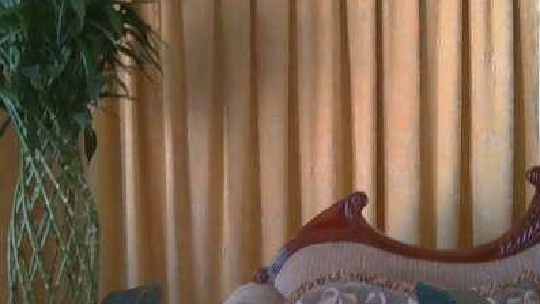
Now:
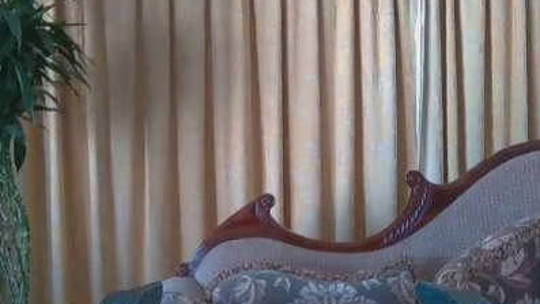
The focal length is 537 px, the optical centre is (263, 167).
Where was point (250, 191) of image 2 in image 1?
[339, 188]
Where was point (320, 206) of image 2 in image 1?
[419, 207]
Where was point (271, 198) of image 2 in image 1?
[363, 196]
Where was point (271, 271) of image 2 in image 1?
[362, 284]
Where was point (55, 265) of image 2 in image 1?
[130, 261]
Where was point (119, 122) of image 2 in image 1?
[196, 110]
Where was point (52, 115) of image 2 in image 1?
[128, 103]
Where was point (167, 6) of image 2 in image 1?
out of view
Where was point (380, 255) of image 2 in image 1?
[496, 268]
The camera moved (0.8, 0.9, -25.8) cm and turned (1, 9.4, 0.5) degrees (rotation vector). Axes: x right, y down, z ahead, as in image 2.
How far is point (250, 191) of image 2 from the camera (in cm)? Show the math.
Same point in image 1: (339, 188)
Lens distortion: small
Without the rotation = (339, 188) rotated by (-1, -9.4, -0.5) degrees = (251, 197)
Disparity in y = 197 - 191 = 6 px, too small to triangulate
Depth ~ 254.2 cm
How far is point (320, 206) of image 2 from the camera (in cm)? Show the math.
Same point in image 1: (419, 207)
Lens distortion: small
Without the rotation = (419, 207) rotated by (-1, -9.4, -0.5) degrees = (328, 214)
Disparity in x = 328 - 320 = 8 px, too small to triangulate
Depth ~ 252.8 cm
